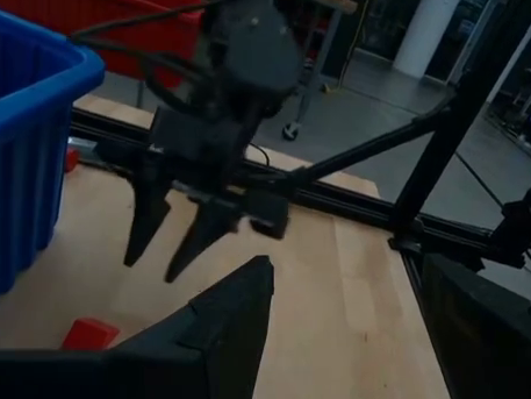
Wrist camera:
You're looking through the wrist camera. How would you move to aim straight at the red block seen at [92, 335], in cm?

Left by 20.5 centimetres, down by 16.1 centimetres.

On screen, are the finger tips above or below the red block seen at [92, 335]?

Above.

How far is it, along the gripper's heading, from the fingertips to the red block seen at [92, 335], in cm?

17.0 centimetres.

